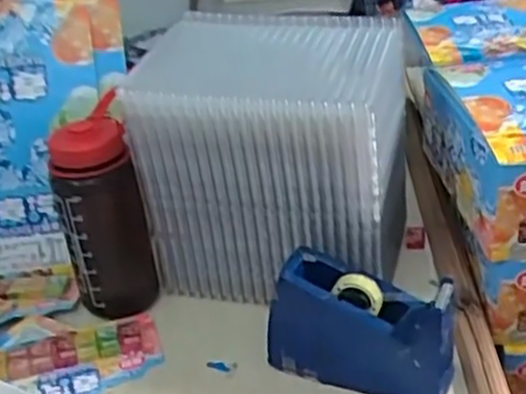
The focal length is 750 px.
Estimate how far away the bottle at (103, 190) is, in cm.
61.9
